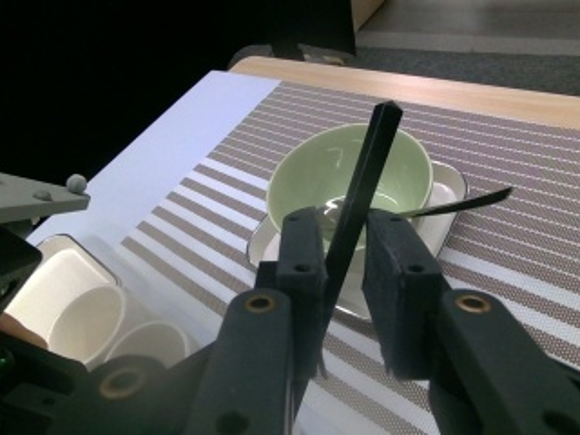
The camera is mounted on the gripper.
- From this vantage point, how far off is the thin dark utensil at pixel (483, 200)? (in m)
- 0.190 m
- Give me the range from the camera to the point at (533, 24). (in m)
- 1.436 m
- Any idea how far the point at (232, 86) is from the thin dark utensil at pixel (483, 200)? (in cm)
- 43.7 cm
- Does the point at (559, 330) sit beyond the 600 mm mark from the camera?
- Nope
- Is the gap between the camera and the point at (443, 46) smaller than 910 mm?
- Nope
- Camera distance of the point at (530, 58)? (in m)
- 1.331 m
